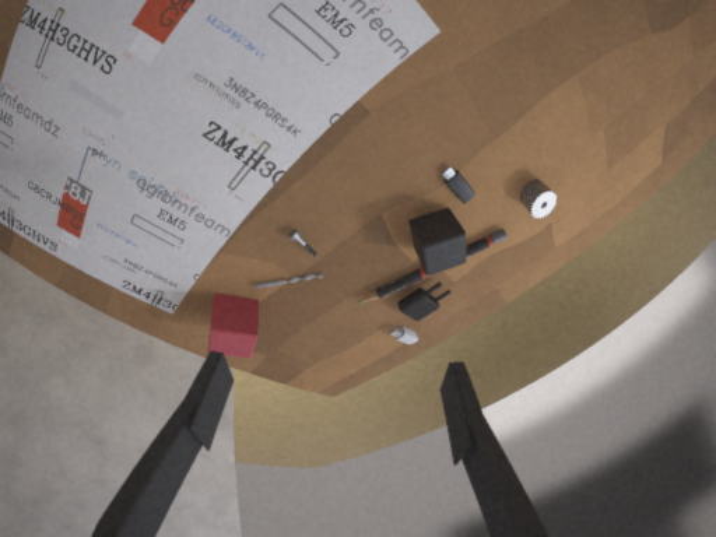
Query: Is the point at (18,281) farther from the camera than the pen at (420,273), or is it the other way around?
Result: the point at (18,281)
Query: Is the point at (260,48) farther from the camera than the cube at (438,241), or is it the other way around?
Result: the cube at (438,241)
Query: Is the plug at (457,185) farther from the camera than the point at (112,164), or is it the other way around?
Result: the plug at (457,185)
